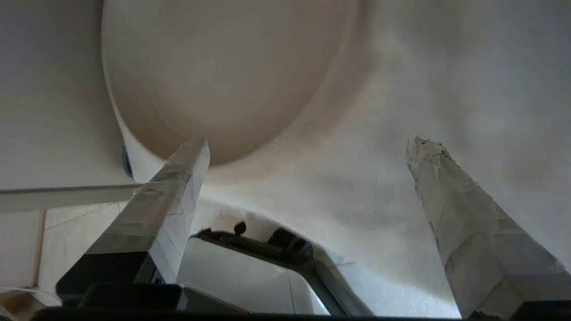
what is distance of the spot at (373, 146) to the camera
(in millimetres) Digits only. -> 151
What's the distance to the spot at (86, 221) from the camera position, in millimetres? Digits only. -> 1173
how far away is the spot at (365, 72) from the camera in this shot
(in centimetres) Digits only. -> 14.8
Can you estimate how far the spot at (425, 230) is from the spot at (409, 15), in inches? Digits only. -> 4.2
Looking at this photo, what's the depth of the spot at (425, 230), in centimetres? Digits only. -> 14.3
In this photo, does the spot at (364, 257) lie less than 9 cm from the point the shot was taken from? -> No
